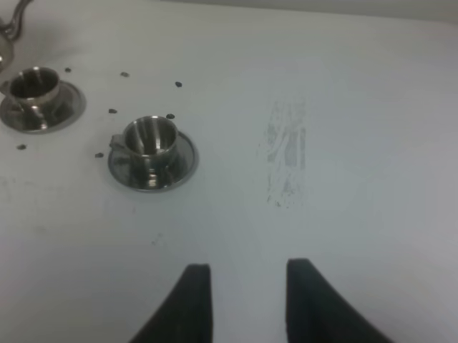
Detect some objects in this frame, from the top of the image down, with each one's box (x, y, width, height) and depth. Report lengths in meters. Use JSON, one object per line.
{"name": "metal cup", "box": [0, 66, 62, 63], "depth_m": 0.521}
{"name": "metal saucer", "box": [0, 81, 85, 52], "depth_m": 0.536}
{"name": "metal cup", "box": [110, 116, 69, 66], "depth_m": 0.474}
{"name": "metal saucer", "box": [108, 132, 90, 60], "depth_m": 0.462}

